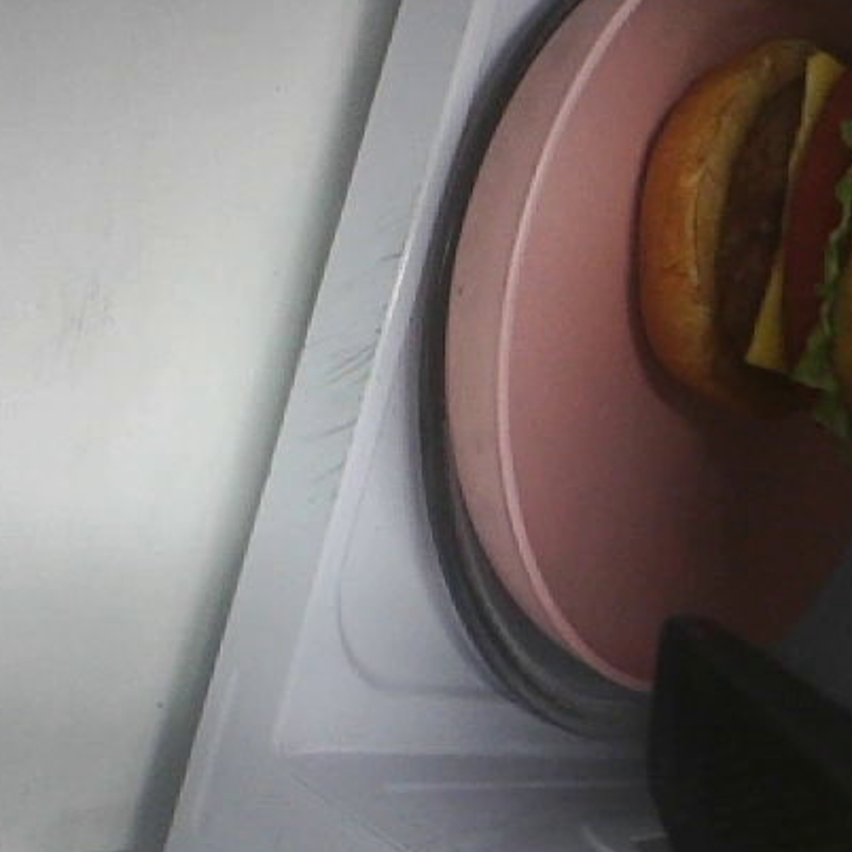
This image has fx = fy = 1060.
Is the plate @ (583, 433) left or right of the robot hand?
=> The answer is right.
How would the gripper need to translate, in its own coordinates, for its tips to touch the burger @ (817, 242)? (Unit: cm)
=> 12.4 cm to the right, 2.0 cm up and 14.7 cm forward to get there.
What's the range from the camera to the plate @ (583, 433)? (Unit: cm)
=> I'd estimate 29.8 cm.
